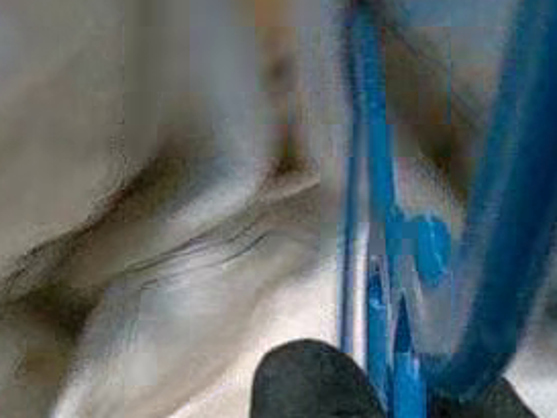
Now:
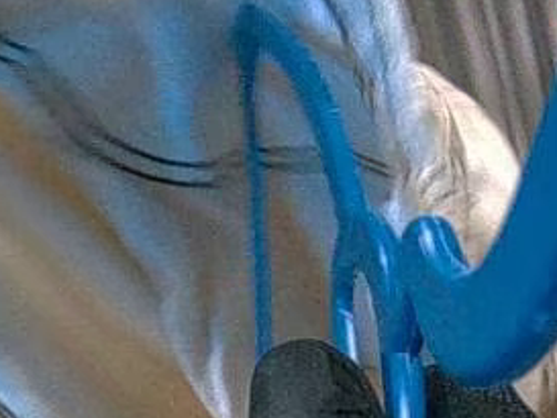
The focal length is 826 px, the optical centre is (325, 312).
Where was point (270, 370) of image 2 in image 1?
on the gripper
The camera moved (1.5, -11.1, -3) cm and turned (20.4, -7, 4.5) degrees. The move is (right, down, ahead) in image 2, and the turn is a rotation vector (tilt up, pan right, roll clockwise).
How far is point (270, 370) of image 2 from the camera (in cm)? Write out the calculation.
Same point in image 1: it moves with the camera, so can't triangulate
Estimated depth ~ 8.6 cm
